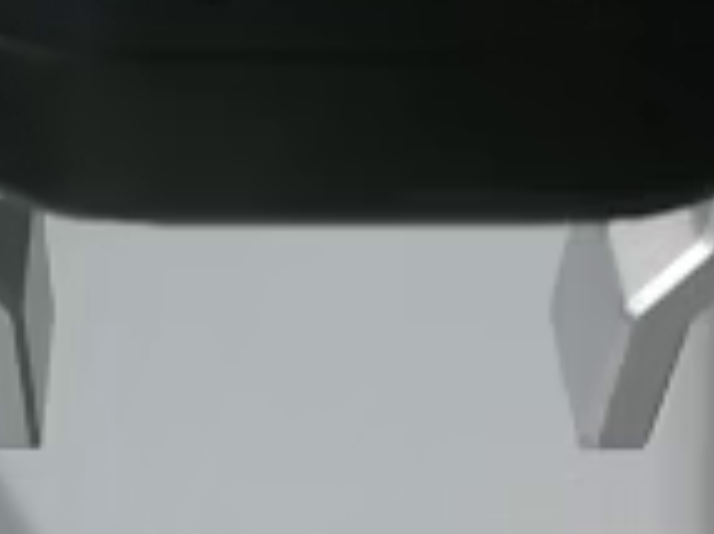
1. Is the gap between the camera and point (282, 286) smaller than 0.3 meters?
No
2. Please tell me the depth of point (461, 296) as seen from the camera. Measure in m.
0.499 meters
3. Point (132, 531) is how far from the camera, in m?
0.453 meters
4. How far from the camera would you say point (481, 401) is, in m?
0.474 meters
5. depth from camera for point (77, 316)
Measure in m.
0.499 meters
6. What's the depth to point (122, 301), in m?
0.502 meters
